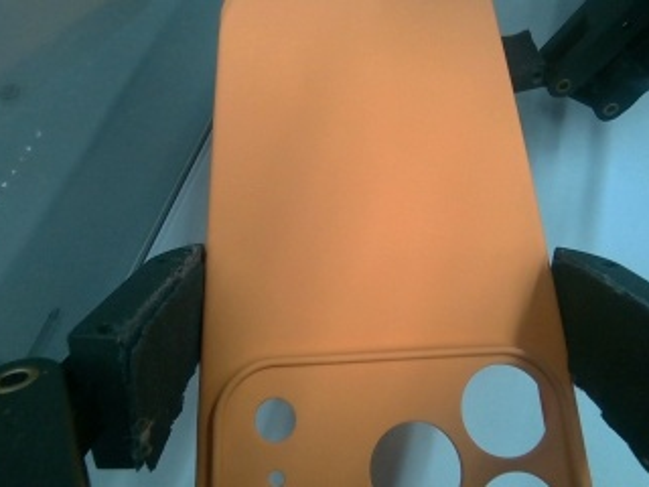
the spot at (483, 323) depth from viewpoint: 7.9 centimetres
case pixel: (370, 203)
